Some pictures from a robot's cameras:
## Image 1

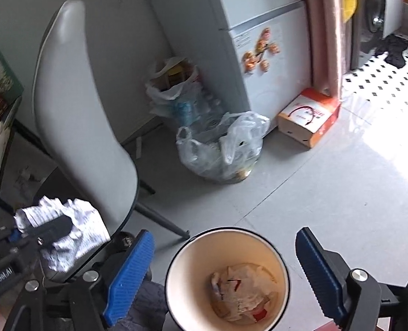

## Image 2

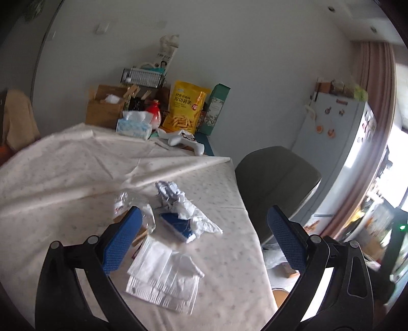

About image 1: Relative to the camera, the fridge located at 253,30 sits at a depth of 663mm.
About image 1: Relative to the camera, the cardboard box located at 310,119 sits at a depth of 902mm.
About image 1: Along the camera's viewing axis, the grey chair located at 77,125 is 385mm out.
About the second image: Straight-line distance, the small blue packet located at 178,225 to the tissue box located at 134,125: 453mm.
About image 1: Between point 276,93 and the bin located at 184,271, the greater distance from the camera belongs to point 276,93.
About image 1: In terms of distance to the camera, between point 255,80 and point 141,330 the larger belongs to point 255,80.
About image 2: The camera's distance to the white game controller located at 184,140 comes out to 638mm.
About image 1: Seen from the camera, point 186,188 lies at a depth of 1040mm.
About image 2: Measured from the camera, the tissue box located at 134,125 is 555mm away.
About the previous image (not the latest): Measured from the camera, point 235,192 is 944mm away.
